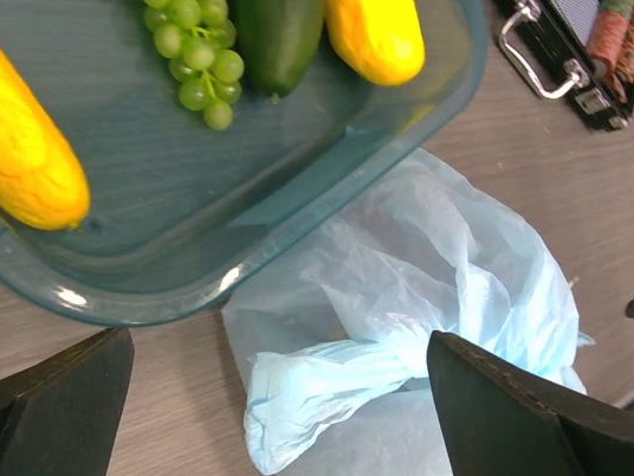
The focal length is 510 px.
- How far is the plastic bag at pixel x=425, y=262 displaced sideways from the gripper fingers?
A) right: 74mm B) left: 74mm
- A
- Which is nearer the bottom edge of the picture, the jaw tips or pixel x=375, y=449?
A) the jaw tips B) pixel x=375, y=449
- B
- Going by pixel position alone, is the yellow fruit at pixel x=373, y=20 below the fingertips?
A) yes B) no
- B
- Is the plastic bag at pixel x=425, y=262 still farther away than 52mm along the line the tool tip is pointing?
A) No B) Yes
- B
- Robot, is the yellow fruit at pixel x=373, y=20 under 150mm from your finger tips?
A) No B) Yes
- A
